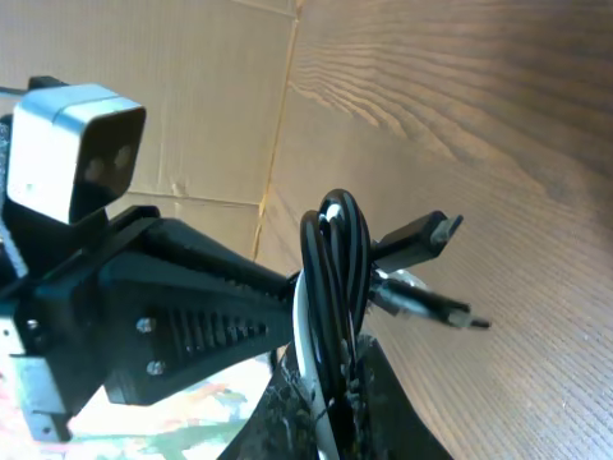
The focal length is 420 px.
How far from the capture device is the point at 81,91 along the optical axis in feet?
0.51

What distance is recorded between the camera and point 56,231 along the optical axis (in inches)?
6.52

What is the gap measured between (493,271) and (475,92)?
0.12 m

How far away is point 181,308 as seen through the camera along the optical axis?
0.16 m

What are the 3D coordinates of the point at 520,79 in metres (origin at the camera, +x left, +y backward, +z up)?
(-0.128, -0.240, 0.089)

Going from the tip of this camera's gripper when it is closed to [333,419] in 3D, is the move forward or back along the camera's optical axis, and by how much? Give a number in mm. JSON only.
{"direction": "back", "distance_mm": 30}

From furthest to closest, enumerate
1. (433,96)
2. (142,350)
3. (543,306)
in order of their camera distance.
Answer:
(433,96) → (543,306) → (142,350)

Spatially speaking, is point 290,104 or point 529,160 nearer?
point 529,160

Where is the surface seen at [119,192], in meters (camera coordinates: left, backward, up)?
(0.078, -0.176, 0.016)

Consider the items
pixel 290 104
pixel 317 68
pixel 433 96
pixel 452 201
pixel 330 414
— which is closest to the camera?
pixel 330 414

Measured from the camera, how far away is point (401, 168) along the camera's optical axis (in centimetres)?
36.4

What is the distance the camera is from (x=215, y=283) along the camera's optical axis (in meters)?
0.17

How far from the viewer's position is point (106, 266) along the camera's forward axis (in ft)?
0.53

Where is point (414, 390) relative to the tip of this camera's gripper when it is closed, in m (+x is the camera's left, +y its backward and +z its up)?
(-0.080, -0.221, -0.089)

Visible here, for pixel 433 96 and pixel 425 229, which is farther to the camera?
pixel 433 96

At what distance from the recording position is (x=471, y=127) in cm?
27.8

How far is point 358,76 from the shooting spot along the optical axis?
47.7 cm

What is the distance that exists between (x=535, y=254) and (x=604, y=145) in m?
0.06

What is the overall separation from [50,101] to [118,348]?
9.3 centimetres

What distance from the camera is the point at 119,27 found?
0.72 meters

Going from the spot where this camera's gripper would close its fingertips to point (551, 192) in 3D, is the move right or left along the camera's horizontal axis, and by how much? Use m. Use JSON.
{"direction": "right", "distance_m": 0.126}

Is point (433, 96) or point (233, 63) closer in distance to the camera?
point (433, 96)

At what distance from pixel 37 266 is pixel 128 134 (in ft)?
0.20

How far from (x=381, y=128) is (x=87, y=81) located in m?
0.59

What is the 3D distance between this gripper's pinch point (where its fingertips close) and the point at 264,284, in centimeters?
8.2

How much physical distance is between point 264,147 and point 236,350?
72.7cm

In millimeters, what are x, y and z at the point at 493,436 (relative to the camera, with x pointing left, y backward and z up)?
(-109, -236, -120)
